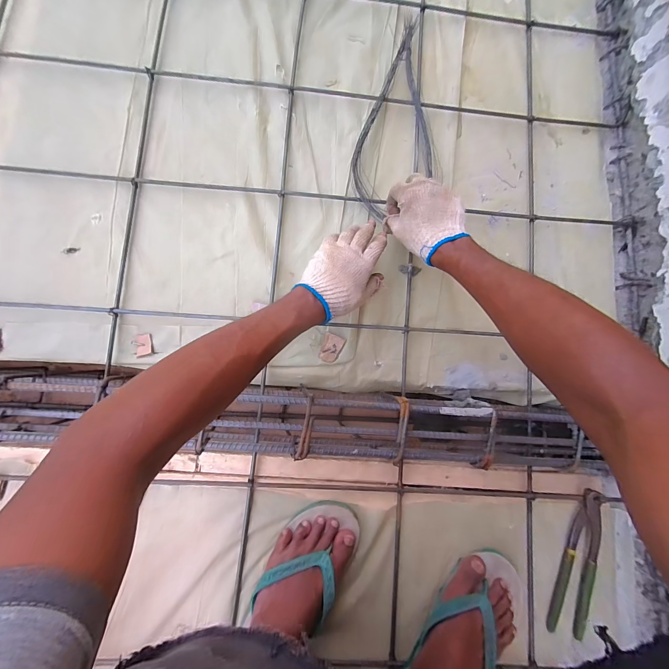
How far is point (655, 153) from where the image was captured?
460mm

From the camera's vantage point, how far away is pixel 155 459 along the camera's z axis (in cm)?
23.5

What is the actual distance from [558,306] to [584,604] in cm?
52.3

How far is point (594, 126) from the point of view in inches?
22.43

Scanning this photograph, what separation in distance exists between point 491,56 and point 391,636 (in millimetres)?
1009

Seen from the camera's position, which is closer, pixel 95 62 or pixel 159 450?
pixel 159 450

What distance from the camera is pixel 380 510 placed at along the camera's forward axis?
1.648 feet

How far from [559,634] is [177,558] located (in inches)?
23.80

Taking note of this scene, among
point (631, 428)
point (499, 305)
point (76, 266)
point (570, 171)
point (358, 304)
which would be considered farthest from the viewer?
point (570, 171)

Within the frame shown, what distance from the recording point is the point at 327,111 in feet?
1.82

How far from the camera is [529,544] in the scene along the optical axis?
0.51m

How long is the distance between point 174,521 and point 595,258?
0.84 metres

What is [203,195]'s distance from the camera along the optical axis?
531 mm

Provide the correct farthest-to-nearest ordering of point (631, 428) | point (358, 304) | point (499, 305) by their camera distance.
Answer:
point (358, 304) → point (499, 305) → point (631, 428)

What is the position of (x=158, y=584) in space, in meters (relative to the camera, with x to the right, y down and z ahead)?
(-0.262, 0.371, 0.465)

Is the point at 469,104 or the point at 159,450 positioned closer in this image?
the point at 159,450

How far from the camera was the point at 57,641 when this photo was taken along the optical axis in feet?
0.46

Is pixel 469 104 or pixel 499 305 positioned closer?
pixel 499 305

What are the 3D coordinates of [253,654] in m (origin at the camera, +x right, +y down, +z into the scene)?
(-0.037, 0.147, 0.145)

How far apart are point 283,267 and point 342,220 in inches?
5.29

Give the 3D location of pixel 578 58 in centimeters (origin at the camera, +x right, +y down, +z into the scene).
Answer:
(45.3, -51.5, 56.8)

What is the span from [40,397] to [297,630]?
704mm

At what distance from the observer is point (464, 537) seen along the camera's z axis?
51.1 centimetres
